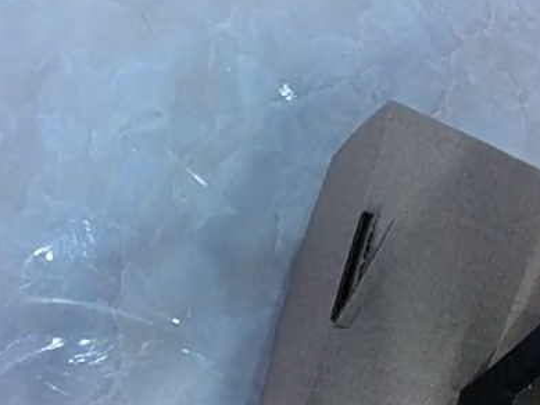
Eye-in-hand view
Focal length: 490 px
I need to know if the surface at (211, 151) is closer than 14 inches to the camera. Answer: yes
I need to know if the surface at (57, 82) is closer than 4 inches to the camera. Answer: no
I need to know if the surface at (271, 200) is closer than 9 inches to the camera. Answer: yes
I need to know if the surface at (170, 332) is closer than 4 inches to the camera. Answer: no
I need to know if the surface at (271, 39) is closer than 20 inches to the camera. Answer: yes
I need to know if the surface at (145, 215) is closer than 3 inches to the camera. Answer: no
